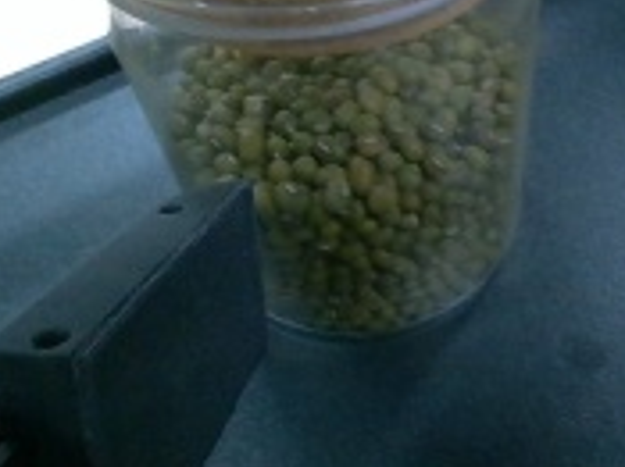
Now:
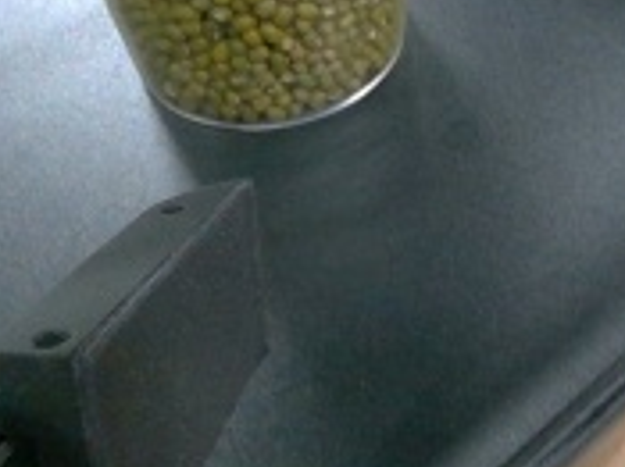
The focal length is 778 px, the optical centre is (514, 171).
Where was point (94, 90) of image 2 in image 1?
hidden
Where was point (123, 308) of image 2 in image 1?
on the gripper
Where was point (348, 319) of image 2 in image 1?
out of view
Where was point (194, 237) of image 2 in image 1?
on the gripper
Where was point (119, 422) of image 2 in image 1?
on the gripper
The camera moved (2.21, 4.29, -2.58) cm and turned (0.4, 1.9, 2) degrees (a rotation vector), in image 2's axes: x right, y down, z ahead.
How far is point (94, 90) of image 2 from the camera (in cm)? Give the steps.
Same point in image 1: hidden, so can't triangulate
Depth ~ 17.8 cm
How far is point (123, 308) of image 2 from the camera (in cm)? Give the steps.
Same point in image 1: it moves with the camera, so can't triangulate
Depth ~ 6.6 cm
